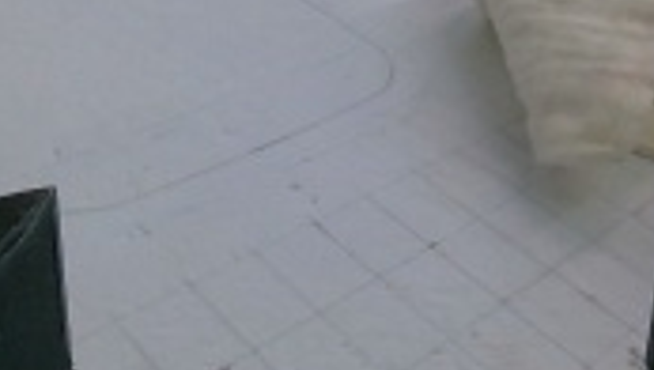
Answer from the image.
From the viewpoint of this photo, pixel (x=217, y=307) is 186 millimeters away.
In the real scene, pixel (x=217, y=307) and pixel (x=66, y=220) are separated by 46 millimeters, point to point.
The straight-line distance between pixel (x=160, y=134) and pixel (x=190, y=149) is 11 millimeters.
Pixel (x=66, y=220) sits 200 millimeters from the camera.
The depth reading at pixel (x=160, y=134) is 235 millimeters.
